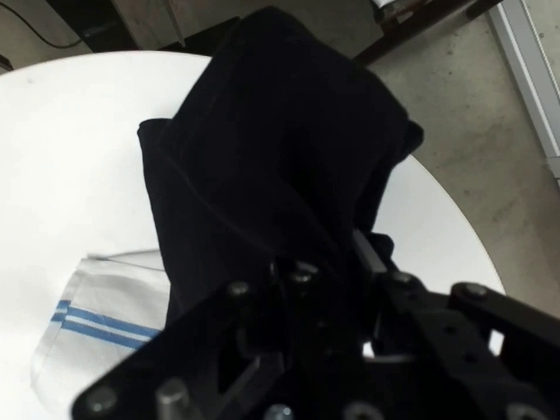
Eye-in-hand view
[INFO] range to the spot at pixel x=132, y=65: 448 millimetres
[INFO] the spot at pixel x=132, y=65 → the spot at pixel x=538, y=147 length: 1174 millimetres
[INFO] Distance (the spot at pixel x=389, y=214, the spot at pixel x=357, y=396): 428 millimetres
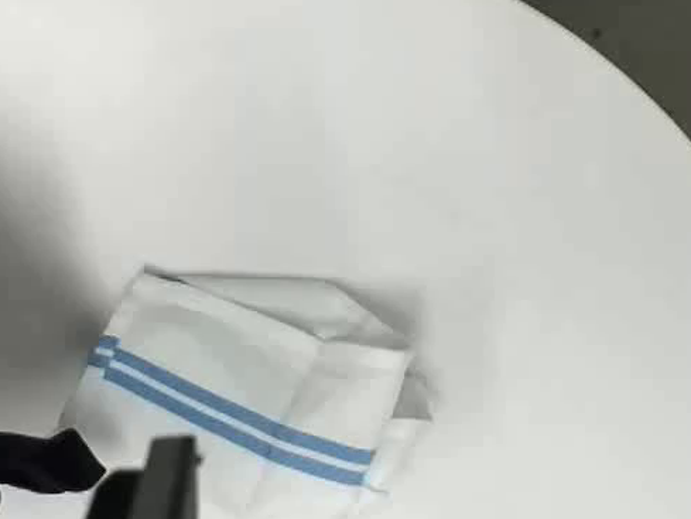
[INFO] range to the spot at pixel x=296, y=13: 655 millimetres
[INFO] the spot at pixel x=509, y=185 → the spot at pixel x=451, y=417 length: 165 millimetres
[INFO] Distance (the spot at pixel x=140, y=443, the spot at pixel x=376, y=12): 308 millimetres
